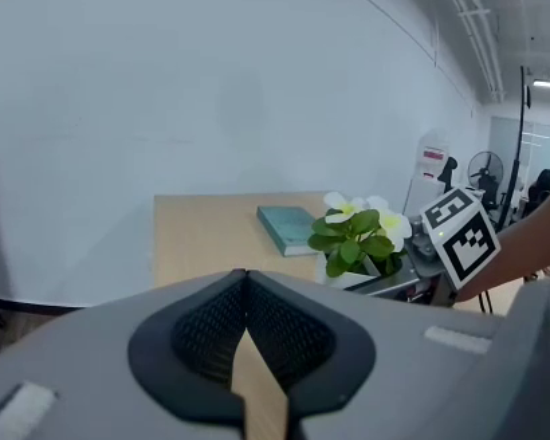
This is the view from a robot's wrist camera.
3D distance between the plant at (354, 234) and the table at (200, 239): 40.0 cm.
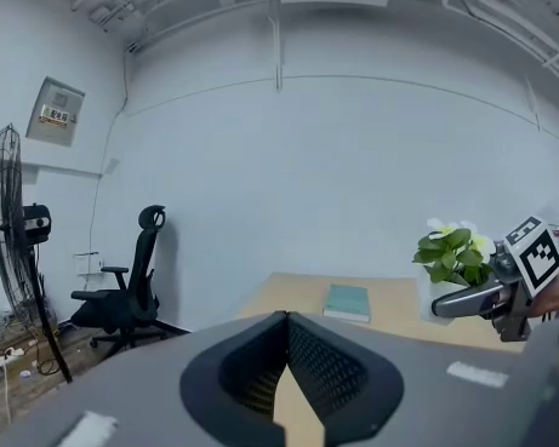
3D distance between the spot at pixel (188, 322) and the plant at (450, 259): 171.0 cm.
